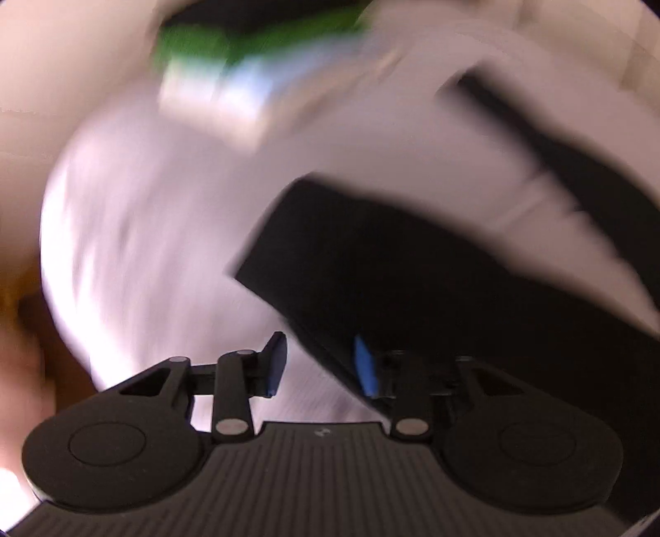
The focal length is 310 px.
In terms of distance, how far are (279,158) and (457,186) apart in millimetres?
184

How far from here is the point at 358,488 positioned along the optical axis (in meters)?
0.045

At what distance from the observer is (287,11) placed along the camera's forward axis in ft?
0.864

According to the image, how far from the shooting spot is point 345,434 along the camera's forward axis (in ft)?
0.198

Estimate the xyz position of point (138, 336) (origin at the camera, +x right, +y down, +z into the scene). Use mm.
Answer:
(-146, 55, 206)

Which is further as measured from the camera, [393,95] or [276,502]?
[393,95]

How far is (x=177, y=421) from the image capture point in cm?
5.9

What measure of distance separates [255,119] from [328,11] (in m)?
0.178

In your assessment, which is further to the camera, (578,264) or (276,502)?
(578,264)

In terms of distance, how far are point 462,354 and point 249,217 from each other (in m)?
0.195

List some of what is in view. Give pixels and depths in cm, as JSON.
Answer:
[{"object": "white sheet", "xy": [144, 247], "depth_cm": 24.1}]

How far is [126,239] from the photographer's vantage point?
246 millimetres

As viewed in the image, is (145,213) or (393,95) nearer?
(145,213)

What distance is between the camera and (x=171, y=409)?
62 millimetres

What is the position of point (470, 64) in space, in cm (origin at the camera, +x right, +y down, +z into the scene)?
(27.0, -37.5, 43.5)

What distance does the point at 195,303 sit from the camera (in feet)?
0.709

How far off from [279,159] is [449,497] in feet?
0.970

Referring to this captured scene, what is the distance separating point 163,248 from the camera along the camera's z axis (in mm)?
241
